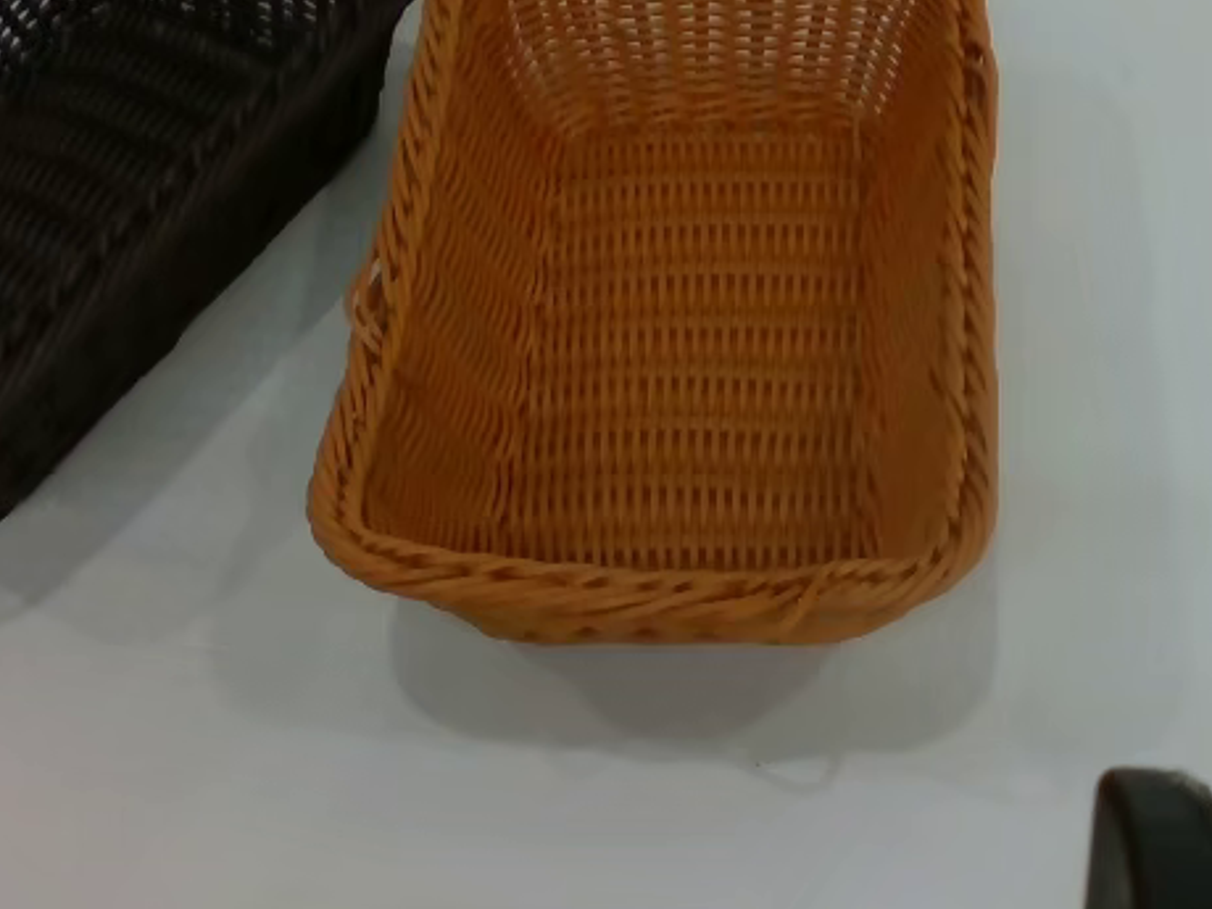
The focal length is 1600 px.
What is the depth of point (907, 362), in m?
0.52
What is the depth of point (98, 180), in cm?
63.1
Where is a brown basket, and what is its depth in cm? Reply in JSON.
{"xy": [683, 275], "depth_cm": 59.0}
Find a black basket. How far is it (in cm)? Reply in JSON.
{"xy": [106, 143], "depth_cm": 64.2}
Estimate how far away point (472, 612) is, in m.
0.46
